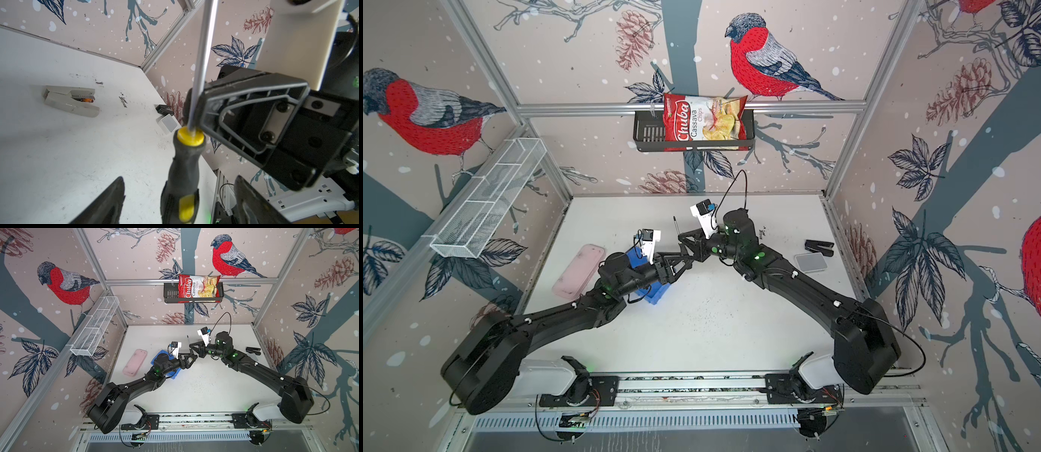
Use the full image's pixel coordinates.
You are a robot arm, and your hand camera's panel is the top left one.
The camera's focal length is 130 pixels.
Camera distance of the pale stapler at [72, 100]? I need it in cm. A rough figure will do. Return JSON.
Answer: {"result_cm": 28}
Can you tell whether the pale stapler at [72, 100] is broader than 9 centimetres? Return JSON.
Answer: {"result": false}
